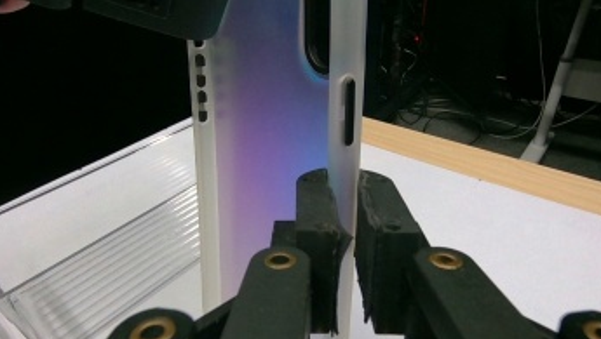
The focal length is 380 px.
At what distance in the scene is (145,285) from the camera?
1.014ft

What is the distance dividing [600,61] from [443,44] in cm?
64.6

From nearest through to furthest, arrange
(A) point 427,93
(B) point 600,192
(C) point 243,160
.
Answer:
(C) point 243,160 → (B) point 600,192 → (A) point 427,93

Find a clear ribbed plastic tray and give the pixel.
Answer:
(72, 258)

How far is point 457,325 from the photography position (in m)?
0.053

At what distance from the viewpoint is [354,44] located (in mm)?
81

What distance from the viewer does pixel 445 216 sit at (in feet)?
1.151

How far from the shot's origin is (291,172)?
0.157 meters

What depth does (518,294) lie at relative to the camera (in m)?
0.274

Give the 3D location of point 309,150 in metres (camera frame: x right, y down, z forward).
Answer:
(0.003, -0.008, 0.150)

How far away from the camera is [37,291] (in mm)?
313

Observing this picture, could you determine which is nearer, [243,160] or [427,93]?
[243,160]

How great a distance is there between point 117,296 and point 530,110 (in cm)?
190.9

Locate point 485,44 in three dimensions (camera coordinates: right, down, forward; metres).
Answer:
(0.752, -0.511, 1.530)

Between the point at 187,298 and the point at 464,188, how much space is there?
0.283 meters

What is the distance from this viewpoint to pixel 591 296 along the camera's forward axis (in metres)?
0.267

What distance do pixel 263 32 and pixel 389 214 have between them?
84 mm

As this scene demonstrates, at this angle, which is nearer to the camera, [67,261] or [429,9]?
[67,261]
